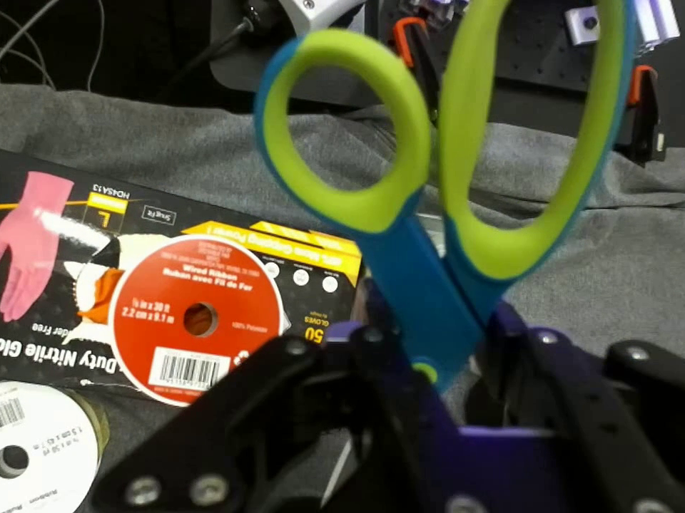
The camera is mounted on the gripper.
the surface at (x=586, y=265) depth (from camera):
510 mm
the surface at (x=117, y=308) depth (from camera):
288 mm
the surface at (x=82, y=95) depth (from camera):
383 mm
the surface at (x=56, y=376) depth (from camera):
304 mm
